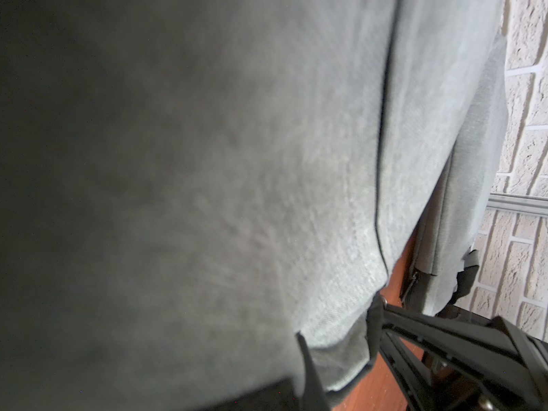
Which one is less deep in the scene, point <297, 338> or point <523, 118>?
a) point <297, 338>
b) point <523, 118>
a
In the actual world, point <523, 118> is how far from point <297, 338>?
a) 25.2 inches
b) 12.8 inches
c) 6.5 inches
a
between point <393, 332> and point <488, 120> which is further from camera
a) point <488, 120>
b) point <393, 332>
a
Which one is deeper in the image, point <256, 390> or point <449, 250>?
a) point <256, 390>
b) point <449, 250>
b
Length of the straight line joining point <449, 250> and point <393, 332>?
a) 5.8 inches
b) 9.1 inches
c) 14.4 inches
a
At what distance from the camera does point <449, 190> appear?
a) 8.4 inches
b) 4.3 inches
a
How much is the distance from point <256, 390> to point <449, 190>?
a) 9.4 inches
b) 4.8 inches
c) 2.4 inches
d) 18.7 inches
a
